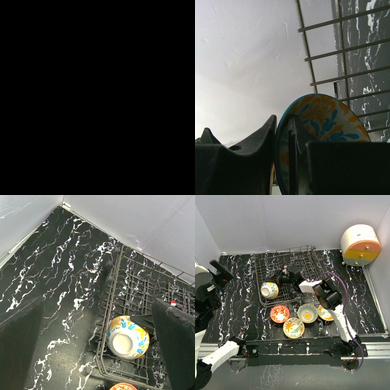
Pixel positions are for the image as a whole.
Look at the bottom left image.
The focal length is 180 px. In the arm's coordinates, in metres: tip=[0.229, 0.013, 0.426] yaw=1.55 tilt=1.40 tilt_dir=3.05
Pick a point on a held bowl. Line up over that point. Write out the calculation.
Held bowl: at (128, 337)
Going straight down, the gripper lands at: (43, 357)
Gap right in the image ≈ 0.193 m
Gap up in the image ≈ 0.043 m
Image right, in the arm's axes = (cos(yaw), sin(yaw)) = (cos(1.55), sin(1.55)) = (0.021, 1.000)
Image up, in the arm's axes = (-sin(yaw), cos(yaw)) = (-1.000, 0.021)
Move = gap right · image right + gap up · image up = 0.193 · (0.021, 1.000) + 0.043 · (-1.000, 0.021) = (-0.039, 0.194) m
New position = tip + move = (0.229, 0.013) + (-0.039, 0.194) = (0.190, 0.207) m
Distance to move = √((-0.039)² + 0.194²) = 0.198 m
Lined up before the move (within 0.02 m)? 0.198 ≥ 0.02, so no
